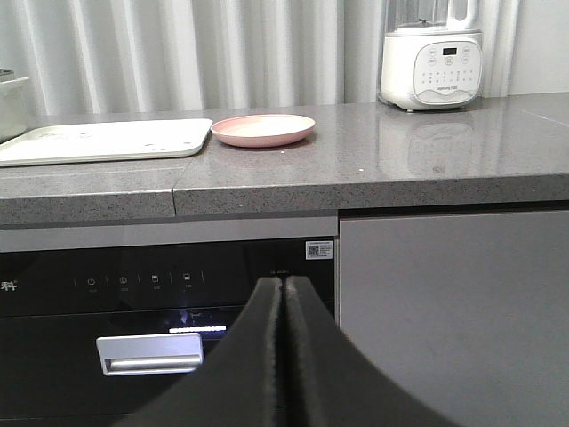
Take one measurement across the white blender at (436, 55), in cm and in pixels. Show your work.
Actual size ≈ 21.0 cm
Edges: (383, 55), (481, 55)
Size in pixels = 481 - 383 = 98 px
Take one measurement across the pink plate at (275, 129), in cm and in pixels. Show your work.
Actual size ≈ 17.4 cm
Edges: (214, 133), (312, 128)
Size in pixels = √((312 - 214)² + (133 - 128)²) = 98 px
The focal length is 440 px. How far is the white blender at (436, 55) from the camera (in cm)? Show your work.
Distance from the camera = focal length · actual size / size in pixels = 440 · 21.0 / 98 = 94.3 cm
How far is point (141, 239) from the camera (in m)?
0.629
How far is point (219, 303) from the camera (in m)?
0.676
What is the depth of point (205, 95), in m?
1.188
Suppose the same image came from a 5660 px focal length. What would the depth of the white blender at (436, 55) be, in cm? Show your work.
Distance from the camera = focal length · actual size / size in pixels = 5660 · 21.0 / 98 = 1212.9 cm
